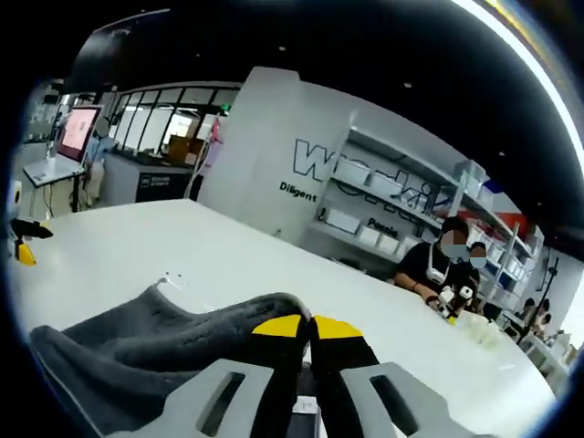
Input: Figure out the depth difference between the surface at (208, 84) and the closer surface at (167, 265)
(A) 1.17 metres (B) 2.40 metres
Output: B
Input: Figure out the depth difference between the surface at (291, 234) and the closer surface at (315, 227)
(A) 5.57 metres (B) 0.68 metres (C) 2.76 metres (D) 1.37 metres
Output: B
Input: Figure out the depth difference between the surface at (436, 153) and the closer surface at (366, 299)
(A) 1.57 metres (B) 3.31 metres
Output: A
